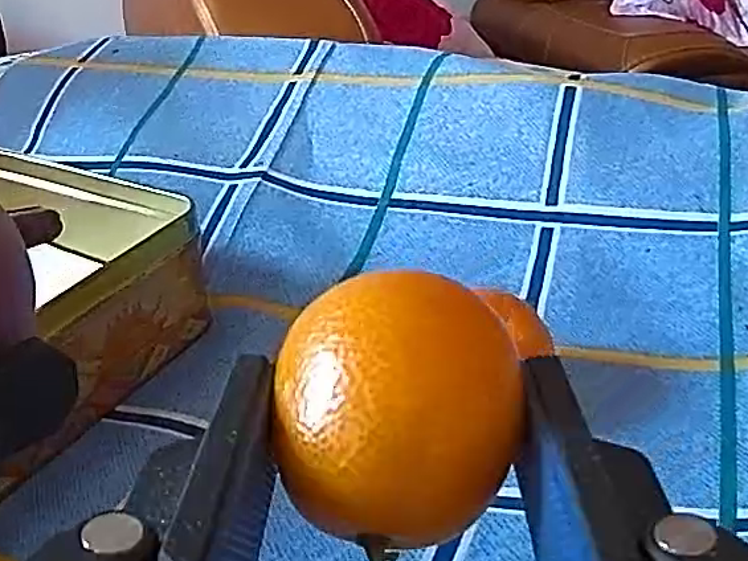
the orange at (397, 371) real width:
1.3 inches
